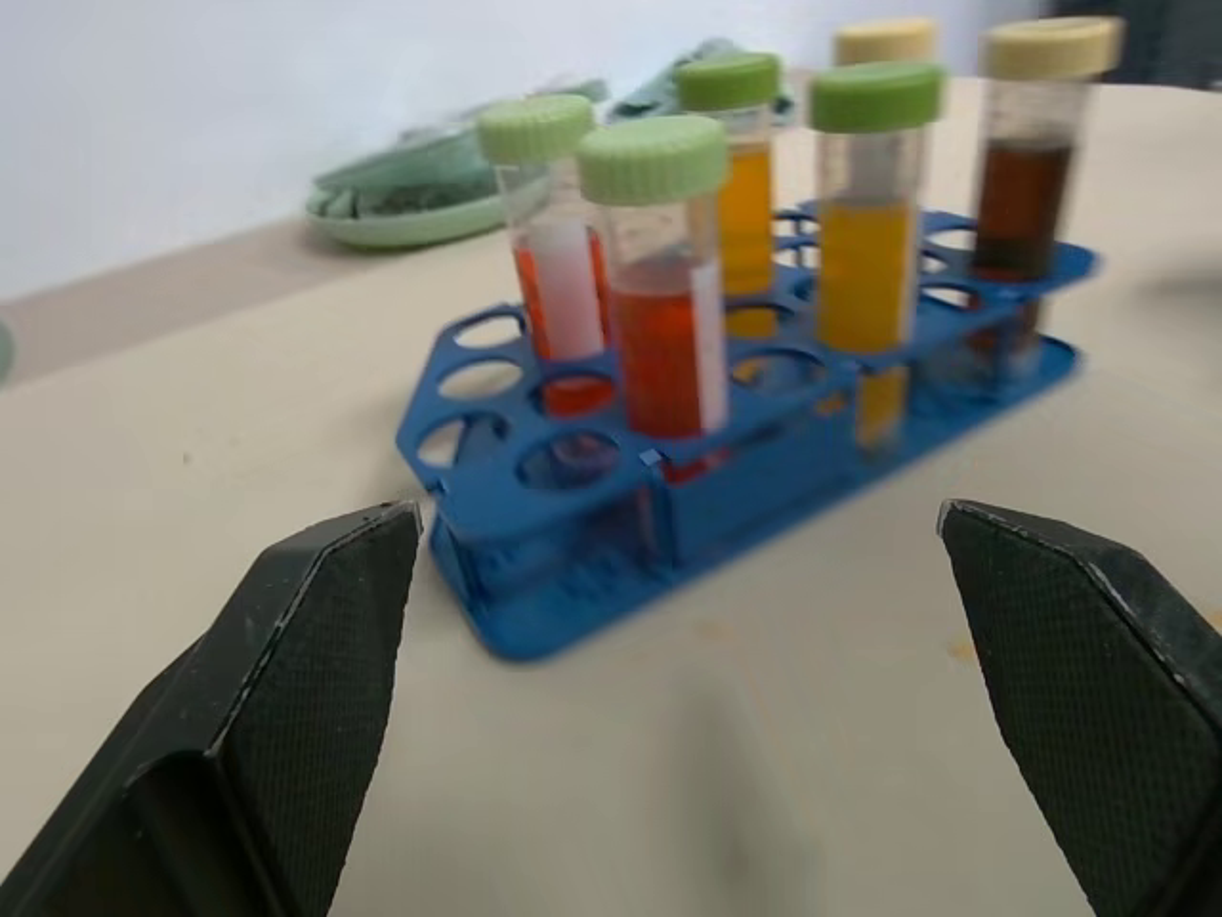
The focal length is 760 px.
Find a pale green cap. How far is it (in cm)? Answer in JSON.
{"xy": [527, 132], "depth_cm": 21.1}
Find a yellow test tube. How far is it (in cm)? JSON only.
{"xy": [871, 109], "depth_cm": 18.6}
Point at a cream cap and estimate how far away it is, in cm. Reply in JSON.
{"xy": [1075, 46], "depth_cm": 20.9}
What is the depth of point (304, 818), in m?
0.066
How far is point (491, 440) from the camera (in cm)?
23.4
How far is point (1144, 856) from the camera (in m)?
0.064
